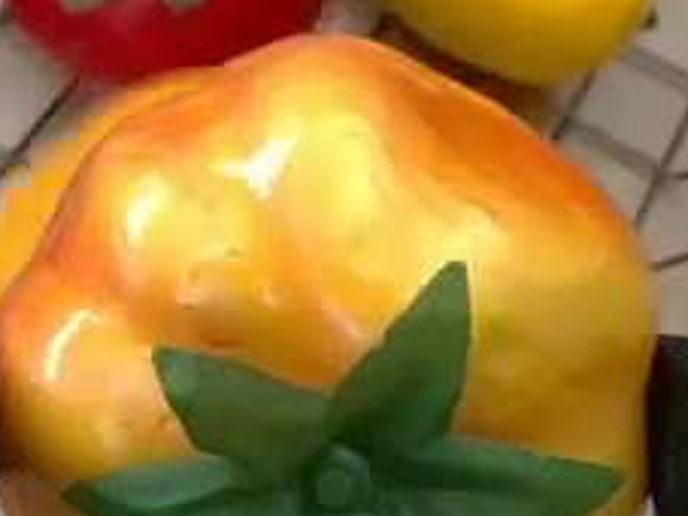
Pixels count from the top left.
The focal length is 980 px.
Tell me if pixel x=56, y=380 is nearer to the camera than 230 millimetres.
Yes.
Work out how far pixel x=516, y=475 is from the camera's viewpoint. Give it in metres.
Depth: 0.097 metres.
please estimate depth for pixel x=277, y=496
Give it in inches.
About 3.8 inches from the camera.
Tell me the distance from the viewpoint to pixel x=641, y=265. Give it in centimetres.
Depth: 10.7 centimetres.
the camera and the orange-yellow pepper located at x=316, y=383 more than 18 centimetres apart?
No.
